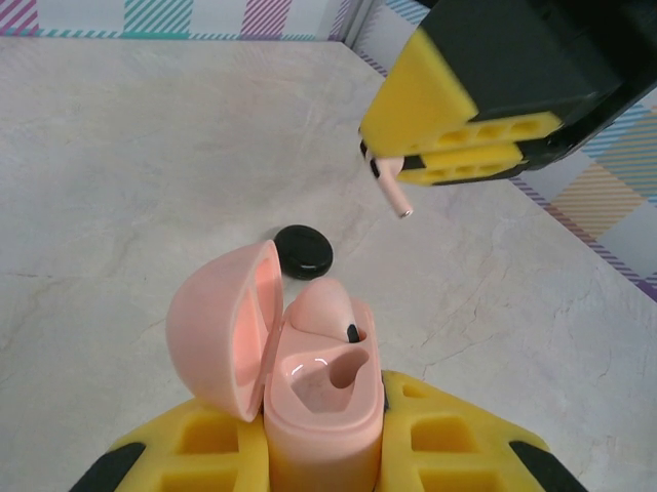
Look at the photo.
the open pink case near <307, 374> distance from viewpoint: 7 cm
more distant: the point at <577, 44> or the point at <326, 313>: the point at <577, 44>
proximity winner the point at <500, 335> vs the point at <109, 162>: the point at <109, 162>
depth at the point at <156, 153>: 34 cm
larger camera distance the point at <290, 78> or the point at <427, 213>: the point at <290, 78>
